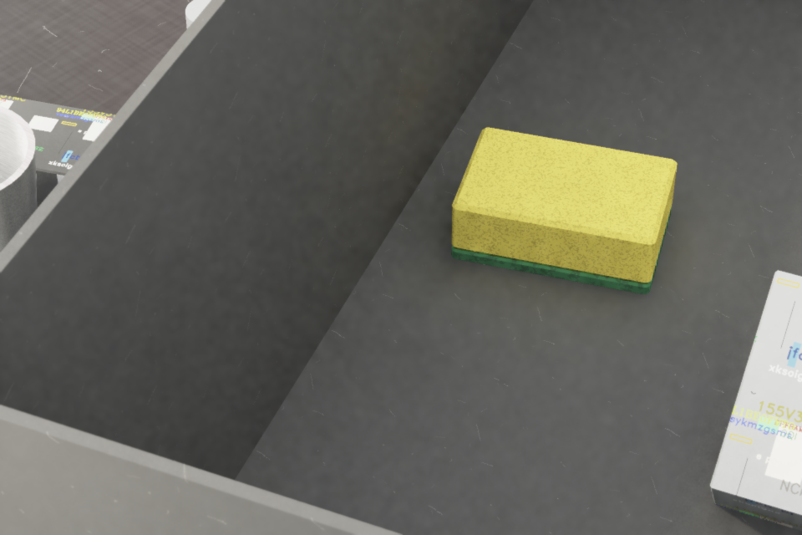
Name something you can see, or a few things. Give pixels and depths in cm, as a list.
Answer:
- sponge [563,210]: 83.5 cm

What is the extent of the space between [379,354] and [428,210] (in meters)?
0.095

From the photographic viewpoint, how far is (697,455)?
0.774 meters

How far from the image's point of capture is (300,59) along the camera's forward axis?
712 mm

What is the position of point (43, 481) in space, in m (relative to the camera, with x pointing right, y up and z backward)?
(-0.095, -0.057, -0.508)

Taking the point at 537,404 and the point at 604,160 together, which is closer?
the point at 537,404

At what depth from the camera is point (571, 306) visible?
837mm

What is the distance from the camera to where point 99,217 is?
0.588 metres

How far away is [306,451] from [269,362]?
0.133 feet

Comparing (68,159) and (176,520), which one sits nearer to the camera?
(176,520)

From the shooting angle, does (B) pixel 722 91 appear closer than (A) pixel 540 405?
No

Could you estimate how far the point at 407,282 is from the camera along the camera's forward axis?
0.849 m

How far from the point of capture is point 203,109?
640 millimetres

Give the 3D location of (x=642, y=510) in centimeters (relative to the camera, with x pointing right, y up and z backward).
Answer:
(9.5, -9.6, -75.3)

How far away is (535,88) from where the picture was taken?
951 millimetres

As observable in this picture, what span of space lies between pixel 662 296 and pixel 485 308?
0.079 m

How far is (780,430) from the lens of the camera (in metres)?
0.723

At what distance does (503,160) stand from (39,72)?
0.258 metres
